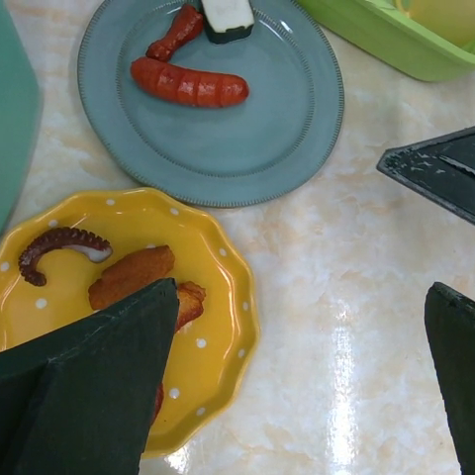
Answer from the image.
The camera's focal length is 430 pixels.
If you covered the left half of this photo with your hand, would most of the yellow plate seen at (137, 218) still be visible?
no
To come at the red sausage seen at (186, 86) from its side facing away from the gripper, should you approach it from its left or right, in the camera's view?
left
